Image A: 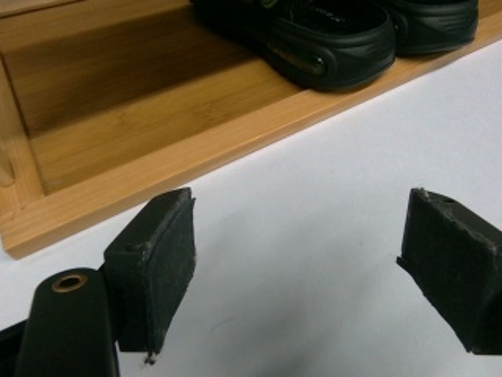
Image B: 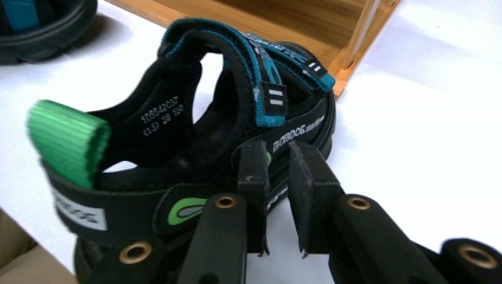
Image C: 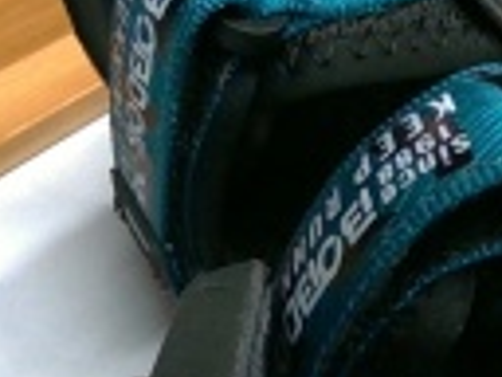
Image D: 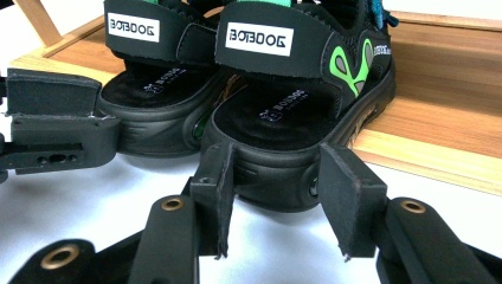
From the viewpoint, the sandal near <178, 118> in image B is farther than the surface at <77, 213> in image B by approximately 5 centimeters.
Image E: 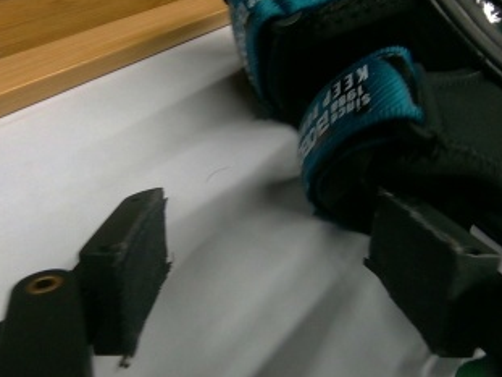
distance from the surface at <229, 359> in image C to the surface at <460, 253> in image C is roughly 3 centimeters
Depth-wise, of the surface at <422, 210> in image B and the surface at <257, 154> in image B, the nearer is the surface at <257, 154> in image B.
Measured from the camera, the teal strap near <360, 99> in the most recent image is 9 centimeters away.
